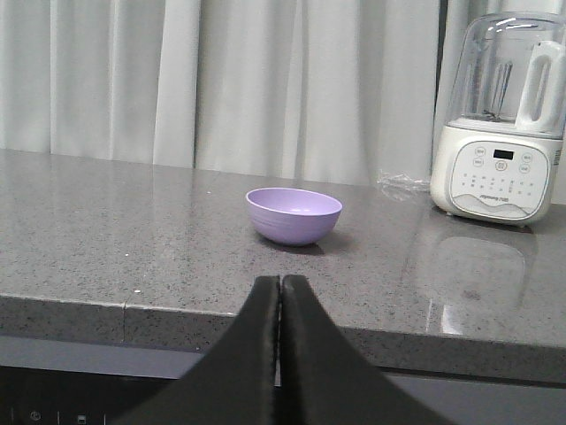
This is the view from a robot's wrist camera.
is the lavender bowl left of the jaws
No.
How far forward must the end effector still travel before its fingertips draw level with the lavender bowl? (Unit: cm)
About 39.7cm.
